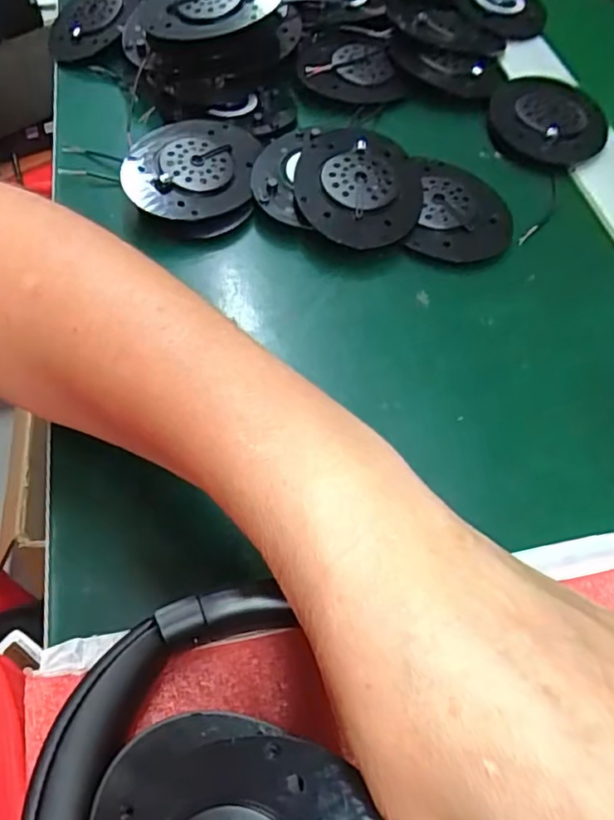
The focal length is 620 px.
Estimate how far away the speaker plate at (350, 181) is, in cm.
33.5
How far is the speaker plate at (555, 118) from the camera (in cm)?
37.6
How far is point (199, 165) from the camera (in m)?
0.336
